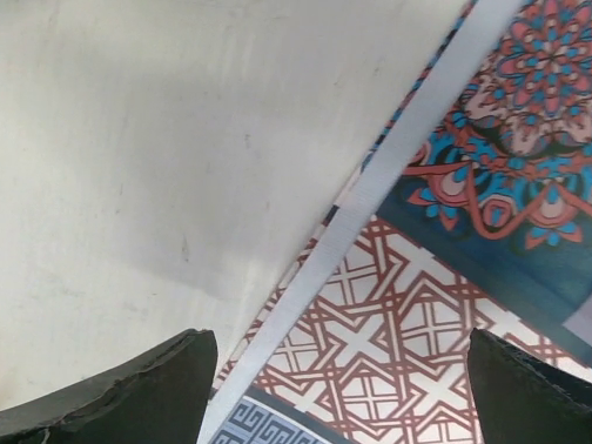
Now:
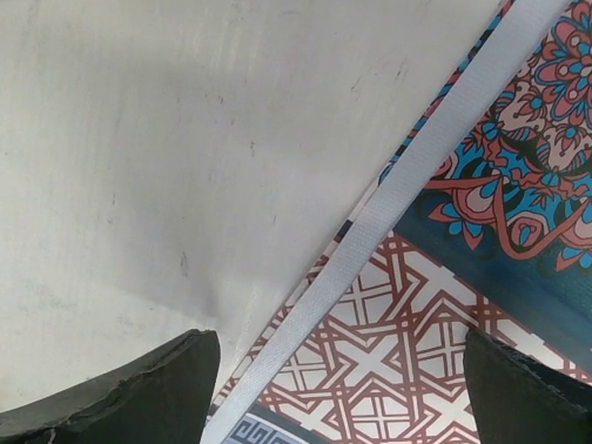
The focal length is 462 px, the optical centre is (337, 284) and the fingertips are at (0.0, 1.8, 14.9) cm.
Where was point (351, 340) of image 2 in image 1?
[340, 320]
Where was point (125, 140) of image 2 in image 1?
[132, 135]
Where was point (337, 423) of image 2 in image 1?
[329, 404]
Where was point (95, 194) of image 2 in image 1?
[104, 186]
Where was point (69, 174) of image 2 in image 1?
[81, 168]
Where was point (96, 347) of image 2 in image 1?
[103, 333]
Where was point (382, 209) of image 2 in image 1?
[365, 195]
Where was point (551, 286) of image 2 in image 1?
[522, 263]
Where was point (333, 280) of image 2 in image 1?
[321, 262]
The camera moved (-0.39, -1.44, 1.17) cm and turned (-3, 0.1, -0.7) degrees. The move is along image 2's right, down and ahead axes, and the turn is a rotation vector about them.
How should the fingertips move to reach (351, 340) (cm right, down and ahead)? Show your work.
Match in image 1: (340, 320)
Lens distortion: small
Without the rotation = (340, 320) rotated by (3, -0.1, 0.7) degrees = (339, 296)
Parallax in y = 296 − 340 = -44 px
Pixels from centre = 296 − 284 = 12 px
Depth = (focal length × move down − pixels from centre × move ahead) / parallax = (462 × (-1.44) − 12 × 1.17) / (-44) = (-665.28 − 14.04) / (-44) = -679.32 / (-44) = 15.4 cm
Right of the camera = (x − centre x) × depth / focal length = (351 − 337) × 15.4 / 462 = 0.5 cm
Down from the camera = (y − centre y) × depth / focal length = (340 − 284) × 15.4 / 462 = 1.9 cm
Offset = (right, down, depth) − fingertips = (0.5, 1.9, 15.4) − (0.0, 1.8, 14.9) = (0.5, 0.1, 0.5) cm
Is that point where the fingertips would close? yes
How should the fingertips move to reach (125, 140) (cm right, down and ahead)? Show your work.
Match in image 1: (132, 135)
Lens distortion: small
Without the rotation = (132, 135) rotated by (3, -0.1, 0.7) degrees = (129, 105)
Parallax in y = 105 − 140 = -35 px
Pixels from centre = 105 − 284 = -179 px
Depth = (focal length × move down − pixels from centre × move ahead) / parallax = (462 × (-1.44) − (-179) × 1.17) / (-35) = (-665.28 − (-209.43)) / (-35) = -455.85 / (-35) = 13.0 cm
Right of the camera = (x − centre x) × depth / focal length = (125 − 337) × 13.0 / 462 = -6.0 cm
Down from the camera = (y − centre y) × depth / focal length = (140 − 284) × 13.0 / 462 = -4.1 cm
Offset = (right, down, depth) − fingertips = (-6.0, -4.1, 13.0) − (0.0, 1.8, 14.9) = (-6.0, -5.9, -1.9) cm
Is that point where the fingertips would close? no
